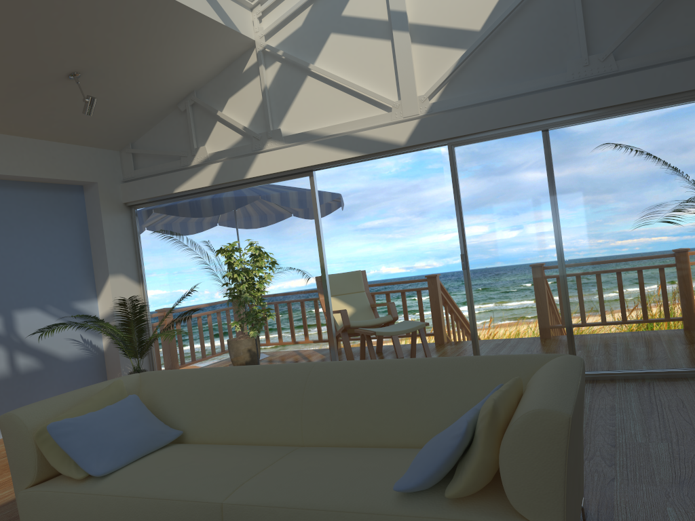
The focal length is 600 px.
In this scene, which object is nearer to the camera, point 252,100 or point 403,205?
point 252,100

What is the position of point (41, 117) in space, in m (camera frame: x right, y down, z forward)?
(-2.63, -1.22, 5.16)

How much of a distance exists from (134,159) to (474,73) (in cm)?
360

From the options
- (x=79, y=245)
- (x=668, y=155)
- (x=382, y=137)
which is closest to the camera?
(x=668, y=155)

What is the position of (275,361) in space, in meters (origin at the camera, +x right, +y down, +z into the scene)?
(-0.69, 0.97, 5.77)

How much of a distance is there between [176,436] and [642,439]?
2.41m

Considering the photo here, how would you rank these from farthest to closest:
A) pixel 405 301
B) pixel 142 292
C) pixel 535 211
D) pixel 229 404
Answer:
1. pixel 405 301
2. pixel 142 292
3. pixel 535 211
4. pixel 229 404

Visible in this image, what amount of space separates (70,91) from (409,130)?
112 inches

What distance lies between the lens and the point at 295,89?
549 cm

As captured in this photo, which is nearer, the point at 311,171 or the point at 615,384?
the point at 615,384

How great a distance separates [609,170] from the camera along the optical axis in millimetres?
4437

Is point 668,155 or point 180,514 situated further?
point 668,155

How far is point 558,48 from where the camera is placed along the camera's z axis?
4.56m

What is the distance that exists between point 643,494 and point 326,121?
153 inches

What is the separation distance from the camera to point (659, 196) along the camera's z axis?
4313 mm

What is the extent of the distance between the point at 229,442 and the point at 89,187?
409 centimetres

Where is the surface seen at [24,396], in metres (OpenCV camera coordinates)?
(-2.82, 1.19, 5.25)

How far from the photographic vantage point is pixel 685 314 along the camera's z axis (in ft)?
14.1

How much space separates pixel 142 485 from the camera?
238 centimetres

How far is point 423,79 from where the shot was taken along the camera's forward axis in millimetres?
5003

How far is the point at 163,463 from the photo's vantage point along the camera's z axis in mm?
2587

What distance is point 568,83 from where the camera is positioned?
447cm

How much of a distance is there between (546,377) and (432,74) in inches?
137
